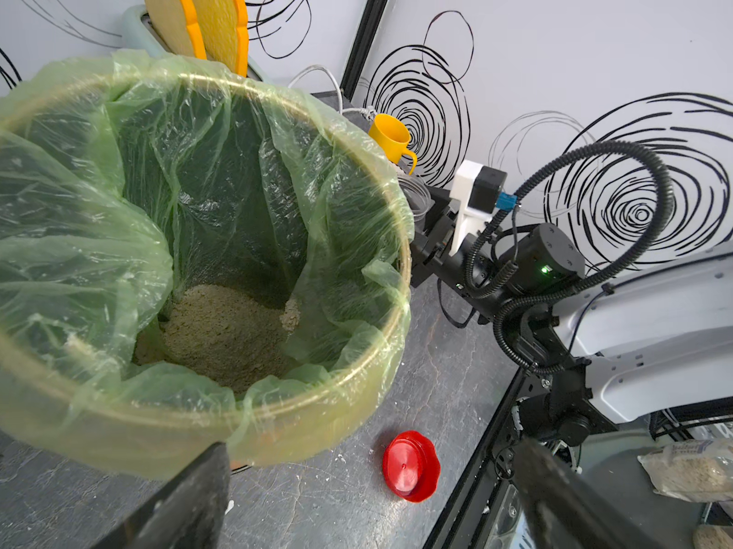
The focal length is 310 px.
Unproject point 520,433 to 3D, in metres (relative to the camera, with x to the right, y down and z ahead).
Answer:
(0.246, 0.237, 0.483)

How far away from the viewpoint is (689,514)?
551mm

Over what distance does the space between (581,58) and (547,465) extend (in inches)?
26.04

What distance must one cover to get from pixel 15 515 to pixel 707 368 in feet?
2.08

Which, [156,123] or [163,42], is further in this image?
[163,42]

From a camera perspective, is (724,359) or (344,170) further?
(724,359)

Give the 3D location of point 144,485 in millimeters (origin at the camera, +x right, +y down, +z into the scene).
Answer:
(-213, 191, 298)

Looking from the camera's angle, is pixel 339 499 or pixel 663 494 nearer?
pixel 339 499

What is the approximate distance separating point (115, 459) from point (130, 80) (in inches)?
7.56

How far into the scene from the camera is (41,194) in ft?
0.46

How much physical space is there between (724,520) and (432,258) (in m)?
0.80

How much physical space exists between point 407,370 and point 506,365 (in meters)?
0.21

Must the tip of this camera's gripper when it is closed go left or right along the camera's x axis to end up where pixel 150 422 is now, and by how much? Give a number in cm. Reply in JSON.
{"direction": "left", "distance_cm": 7.8}

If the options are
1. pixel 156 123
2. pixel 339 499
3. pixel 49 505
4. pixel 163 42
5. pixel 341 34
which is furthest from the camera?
pixel 341 34

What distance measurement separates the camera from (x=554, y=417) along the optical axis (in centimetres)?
43.1

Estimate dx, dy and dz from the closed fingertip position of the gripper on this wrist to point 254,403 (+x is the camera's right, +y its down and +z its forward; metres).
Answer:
(-0.047, -0.003, 0.029)

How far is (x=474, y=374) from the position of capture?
52.0 centimetres

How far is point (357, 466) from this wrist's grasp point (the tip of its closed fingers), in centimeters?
33.2

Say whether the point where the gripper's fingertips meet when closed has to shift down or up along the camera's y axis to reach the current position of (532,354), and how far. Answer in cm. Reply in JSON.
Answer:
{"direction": "down", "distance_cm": 3.9}

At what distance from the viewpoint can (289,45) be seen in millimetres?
638

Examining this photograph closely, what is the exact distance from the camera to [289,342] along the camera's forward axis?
265mm

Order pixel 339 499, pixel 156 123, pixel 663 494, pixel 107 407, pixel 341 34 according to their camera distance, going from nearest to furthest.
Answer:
pixel 107 407 → pixel 156 123 → pixel 339 499 → pixel 663 494 → pixel 341 34

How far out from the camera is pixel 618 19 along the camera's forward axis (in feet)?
1.53

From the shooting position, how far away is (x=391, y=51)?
2.386ft

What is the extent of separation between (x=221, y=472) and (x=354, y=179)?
20.4 centimetres

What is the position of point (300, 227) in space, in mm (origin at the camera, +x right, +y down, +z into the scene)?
(-64, -43, 300)

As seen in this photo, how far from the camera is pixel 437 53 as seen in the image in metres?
0.66
